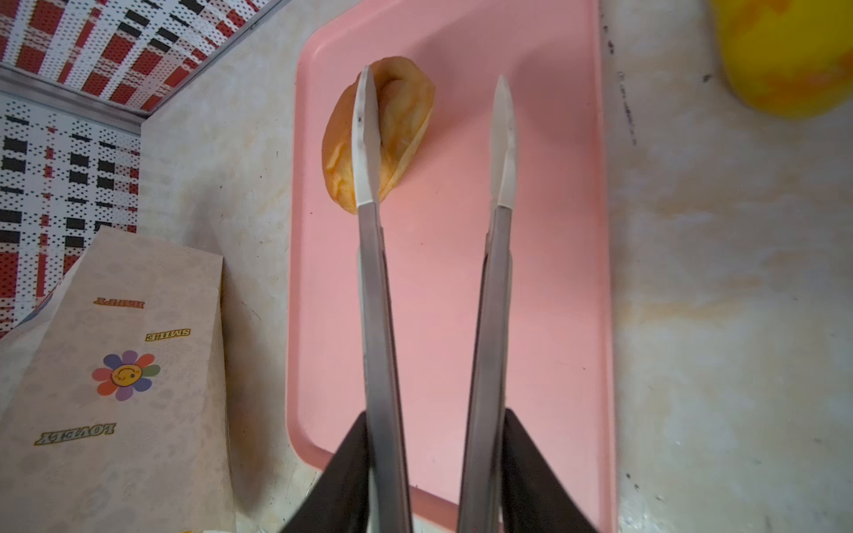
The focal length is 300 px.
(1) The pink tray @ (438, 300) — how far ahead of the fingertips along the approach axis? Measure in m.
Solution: 0.120 m.
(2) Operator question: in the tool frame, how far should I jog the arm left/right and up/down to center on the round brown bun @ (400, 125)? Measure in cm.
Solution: Left: 1.6 cm and up: 7.5 cm.
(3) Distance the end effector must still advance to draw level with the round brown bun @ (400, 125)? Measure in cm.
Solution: 12.8 cm.
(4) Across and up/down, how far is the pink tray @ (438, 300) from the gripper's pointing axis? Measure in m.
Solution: Right: 0.007 m and down: 0.034 m.
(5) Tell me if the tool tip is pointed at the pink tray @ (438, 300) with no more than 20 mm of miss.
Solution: No.
